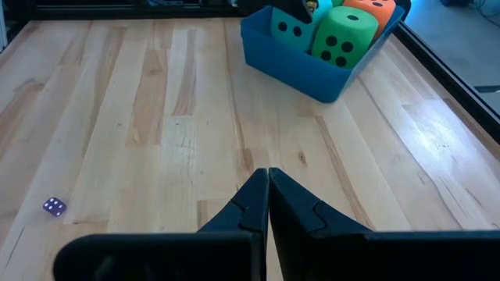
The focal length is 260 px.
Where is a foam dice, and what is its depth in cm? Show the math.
Position in the image: (348, 26)
Endpoints: (319, 25), (368, 46)
Apparent span = √((368 − 319)² + (46 − 25)²) = 53 px
Real span ≈ 7.9 cm
Depth = focal length × real span / apparent span = 260 × 7.9 / 53 = 38.8 cm
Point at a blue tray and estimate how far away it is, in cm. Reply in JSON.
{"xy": [282, 62], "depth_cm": 37.8}
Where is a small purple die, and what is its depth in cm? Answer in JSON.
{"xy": [55, 206], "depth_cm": 24.8}
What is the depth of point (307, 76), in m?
0.363
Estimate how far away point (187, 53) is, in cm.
44.4
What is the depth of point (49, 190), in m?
0.270
